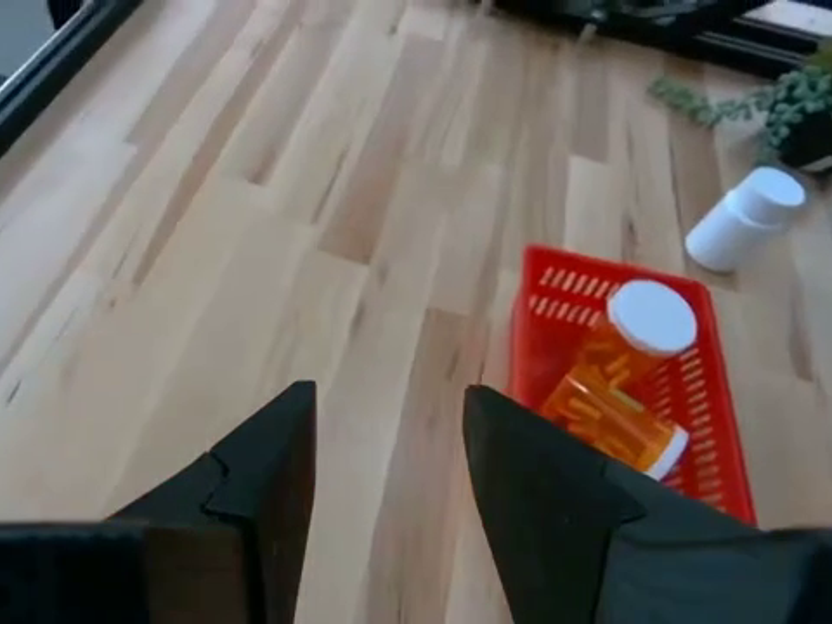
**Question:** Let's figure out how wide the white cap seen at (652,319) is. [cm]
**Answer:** About 4.6 centimetres, judging by the image.

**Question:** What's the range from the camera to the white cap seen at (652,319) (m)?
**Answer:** Around 0.300 metres.

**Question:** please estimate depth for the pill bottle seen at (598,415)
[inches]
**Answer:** It's roughly 11.9 inches from the lens.

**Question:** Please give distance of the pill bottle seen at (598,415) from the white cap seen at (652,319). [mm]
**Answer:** Estimated: 59 millimetres.

